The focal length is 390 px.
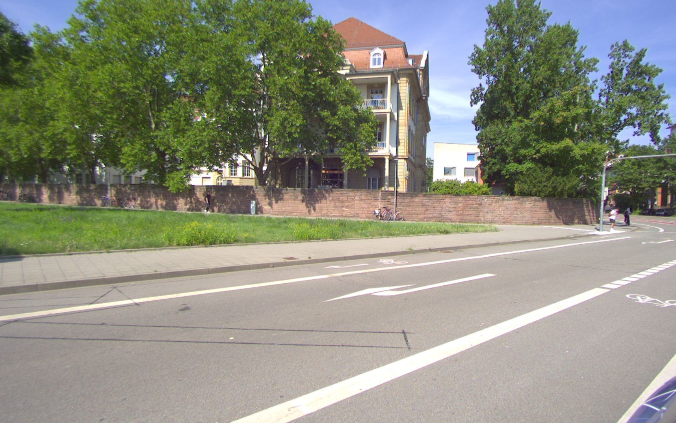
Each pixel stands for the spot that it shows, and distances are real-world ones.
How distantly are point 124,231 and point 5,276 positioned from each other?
18.2 ft

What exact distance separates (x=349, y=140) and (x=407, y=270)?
23.7 metres

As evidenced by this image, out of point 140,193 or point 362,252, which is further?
point 140,193

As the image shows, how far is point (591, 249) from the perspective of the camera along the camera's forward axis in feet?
48.8

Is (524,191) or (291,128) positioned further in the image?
(524,191)

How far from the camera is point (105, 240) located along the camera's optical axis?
10.9m

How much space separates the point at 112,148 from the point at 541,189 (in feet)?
126

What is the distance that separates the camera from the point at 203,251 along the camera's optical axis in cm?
1081

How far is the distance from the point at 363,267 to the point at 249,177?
62.8 m

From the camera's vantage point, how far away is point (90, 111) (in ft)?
120

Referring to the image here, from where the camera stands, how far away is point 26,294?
645 centimetres

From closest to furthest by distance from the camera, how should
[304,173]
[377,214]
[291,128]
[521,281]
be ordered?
[521,281]
[291,128]
[377,214]
[304,173]

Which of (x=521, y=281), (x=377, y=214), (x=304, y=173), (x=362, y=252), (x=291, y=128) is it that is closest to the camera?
(x=521, y=281)

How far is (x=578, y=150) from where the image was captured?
30453 millimetres

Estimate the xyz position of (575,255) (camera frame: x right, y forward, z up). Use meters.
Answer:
(7.82, 12.82, -1.41)

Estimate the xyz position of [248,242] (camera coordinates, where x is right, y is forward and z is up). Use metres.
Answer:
(-2.85, 12.57, -0.96)

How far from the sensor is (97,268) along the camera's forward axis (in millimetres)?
8189

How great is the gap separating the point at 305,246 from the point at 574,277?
745cm

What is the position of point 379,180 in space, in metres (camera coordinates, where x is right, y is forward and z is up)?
(4.75, 43.98, 3.31)

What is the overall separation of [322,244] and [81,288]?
7.42 metres

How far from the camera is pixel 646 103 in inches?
1199

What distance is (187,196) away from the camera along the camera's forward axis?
1413 inches
